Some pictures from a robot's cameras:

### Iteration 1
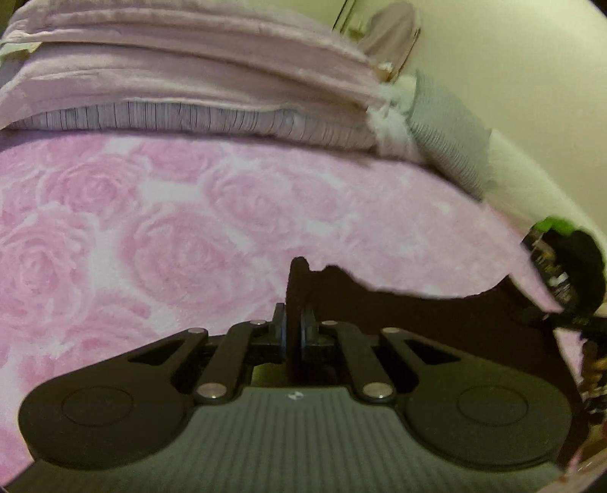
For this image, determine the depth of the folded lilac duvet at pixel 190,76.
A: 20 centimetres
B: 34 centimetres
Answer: B
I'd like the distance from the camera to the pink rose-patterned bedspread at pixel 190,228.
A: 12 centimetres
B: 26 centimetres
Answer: B

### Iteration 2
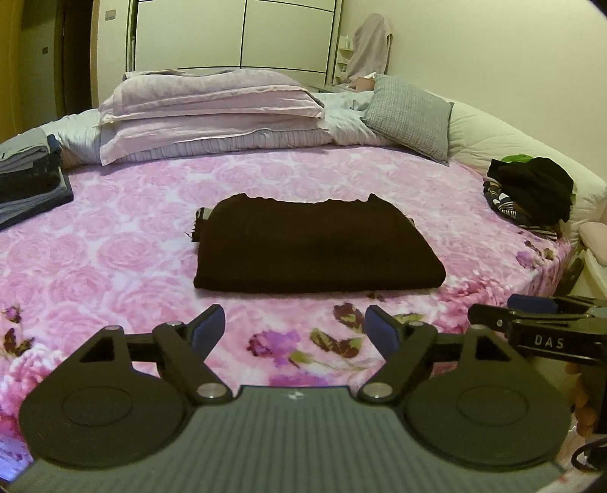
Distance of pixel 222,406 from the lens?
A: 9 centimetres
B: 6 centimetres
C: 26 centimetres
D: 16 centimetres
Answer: B
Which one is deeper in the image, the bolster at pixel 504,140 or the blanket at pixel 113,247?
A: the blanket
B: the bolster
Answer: B
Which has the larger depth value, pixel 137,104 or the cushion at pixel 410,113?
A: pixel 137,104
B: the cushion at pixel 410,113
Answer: B
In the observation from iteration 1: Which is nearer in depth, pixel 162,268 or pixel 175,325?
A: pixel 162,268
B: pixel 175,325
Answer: B
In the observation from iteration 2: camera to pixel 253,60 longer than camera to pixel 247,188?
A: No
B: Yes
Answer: B
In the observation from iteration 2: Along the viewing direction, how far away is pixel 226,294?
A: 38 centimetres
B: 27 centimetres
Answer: A
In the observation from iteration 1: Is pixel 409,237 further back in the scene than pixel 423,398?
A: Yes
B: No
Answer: A
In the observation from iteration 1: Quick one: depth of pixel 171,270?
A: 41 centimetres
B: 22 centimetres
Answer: B
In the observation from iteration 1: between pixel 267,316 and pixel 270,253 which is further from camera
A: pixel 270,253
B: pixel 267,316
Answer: A
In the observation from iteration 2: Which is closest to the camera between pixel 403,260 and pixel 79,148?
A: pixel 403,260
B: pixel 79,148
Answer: A
